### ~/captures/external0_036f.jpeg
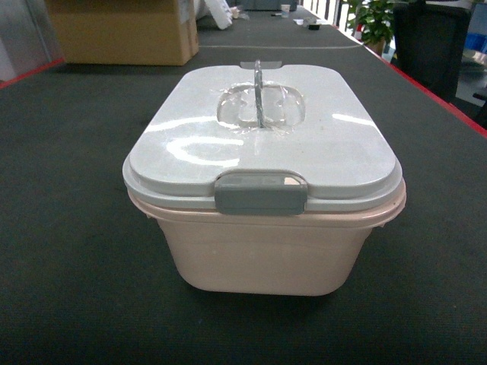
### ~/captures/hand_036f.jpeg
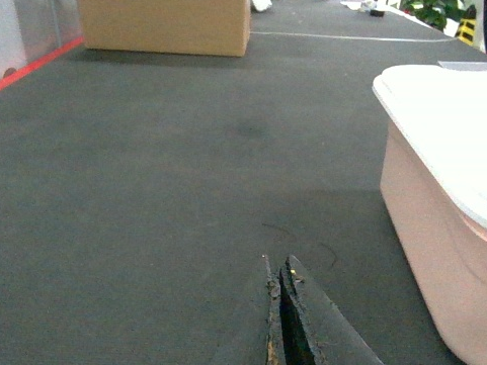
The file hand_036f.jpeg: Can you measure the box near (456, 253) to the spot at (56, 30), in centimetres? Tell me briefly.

121.8 cm

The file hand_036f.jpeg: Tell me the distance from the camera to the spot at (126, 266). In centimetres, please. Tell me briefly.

Approximately 41.1 cm.

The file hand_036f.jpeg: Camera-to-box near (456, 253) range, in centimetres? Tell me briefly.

Estimated at 29.8 cm.

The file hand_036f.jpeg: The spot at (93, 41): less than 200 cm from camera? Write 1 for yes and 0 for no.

1

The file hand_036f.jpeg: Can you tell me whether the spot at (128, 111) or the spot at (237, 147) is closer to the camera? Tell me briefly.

Closer: the spot at (237, 147)

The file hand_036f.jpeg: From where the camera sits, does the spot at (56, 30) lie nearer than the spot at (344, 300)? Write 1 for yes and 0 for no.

0

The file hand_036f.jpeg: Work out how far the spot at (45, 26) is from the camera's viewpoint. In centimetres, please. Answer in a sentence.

I'd say 111.1 cm.

